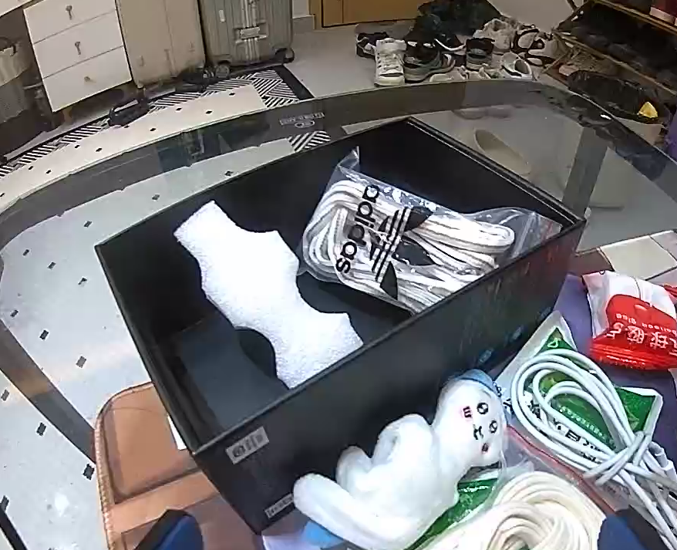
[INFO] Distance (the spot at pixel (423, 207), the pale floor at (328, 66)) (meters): 1.702
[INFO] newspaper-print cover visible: no
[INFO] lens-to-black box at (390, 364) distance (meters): 0.145
